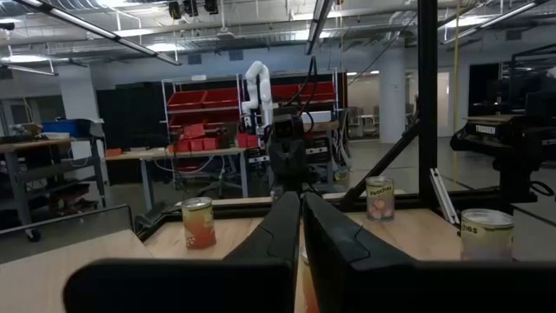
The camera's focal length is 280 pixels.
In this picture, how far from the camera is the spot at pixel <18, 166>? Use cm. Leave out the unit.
274.1
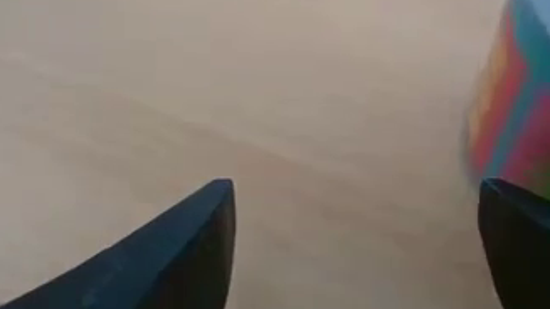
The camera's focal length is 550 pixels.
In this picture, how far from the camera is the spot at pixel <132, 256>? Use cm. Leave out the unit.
7.6
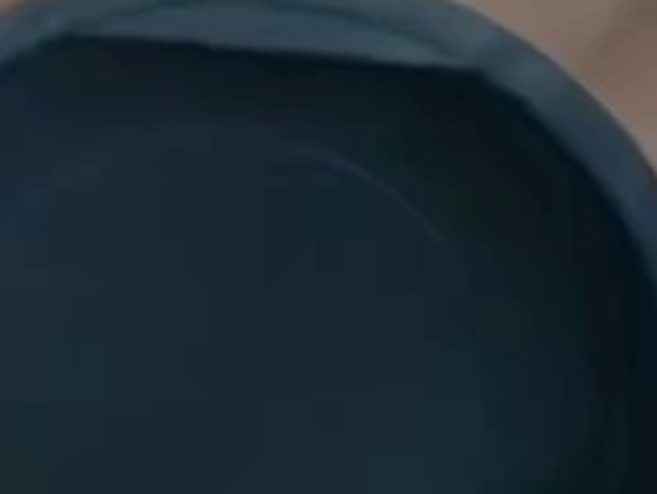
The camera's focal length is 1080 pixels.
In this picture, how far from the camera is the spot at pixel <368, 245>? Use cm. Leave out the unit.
8.8
